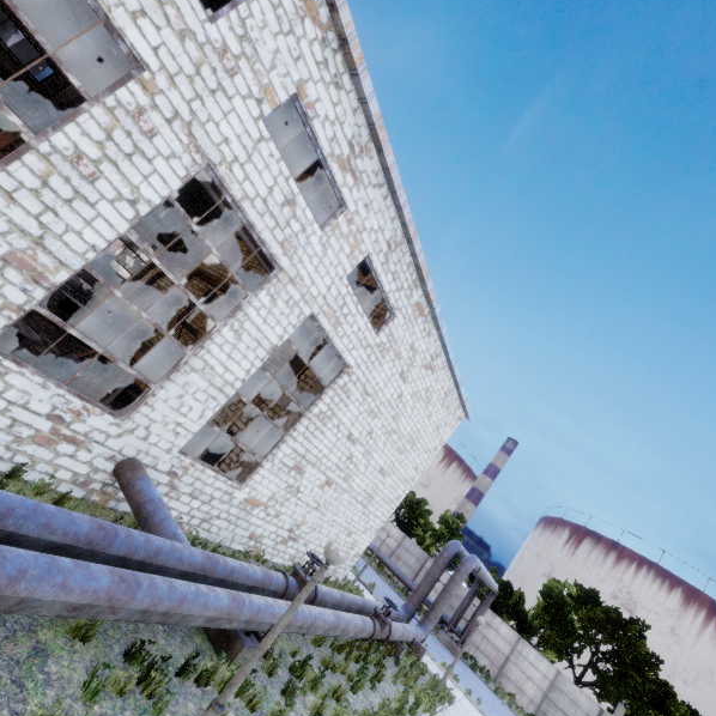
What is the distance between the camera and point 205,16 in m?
6.83

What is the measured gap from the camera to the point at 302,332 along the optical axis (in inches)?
642

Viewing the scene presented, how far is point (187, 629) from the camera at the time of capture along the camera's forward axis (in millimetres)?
7343

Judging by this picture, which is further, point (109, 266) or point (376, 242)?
point (109, 266)

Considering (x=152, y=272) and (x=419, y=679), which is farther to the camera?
(x=152, y=272)

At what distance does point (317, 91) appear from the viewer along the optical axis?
8.70 meters

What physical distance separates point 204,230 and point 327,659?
80.0ft

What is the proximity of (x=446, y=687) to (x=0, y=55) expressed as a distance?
1283 inches

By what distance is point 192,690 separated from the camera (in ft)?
20.1

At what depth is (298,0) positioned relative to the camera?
7.74 metres

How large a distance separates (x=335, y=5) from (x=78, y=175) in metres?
6.11

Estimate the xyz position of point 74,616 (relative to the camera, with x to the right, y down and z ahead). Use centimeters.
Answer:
(-332, 303, 449)

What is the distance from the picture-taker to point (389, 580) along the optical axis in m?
30.4

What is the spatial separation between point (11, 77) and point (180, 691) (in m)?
24.1

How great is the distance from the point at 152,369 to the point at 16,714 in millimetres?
11514

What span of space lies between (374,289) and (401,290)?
2.67 metres

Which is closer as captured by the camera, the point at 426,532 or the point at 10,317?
the point at 10,317

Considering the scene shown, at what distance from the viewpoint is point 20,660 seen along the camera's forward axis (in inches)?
181

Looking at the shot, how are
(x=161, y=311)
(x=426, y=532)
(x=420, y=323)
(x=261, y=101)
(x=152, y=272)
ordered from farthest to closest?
(x=426, y=532) > (x=152, y=272) > (x=161, y=311) > (x=420, y=323) > (x=261, y=101)

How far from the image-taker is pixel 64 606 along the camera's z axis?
4319mm

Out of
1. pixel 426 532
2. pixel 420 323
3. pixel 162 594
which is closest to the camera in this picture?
pixel 162 594

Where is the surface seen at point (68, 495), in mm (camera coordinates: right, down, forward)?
(-6223, 2960, 8307)

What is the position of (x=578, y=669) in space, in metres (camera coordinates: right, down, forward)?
(41.32, 58.28, 69.77)
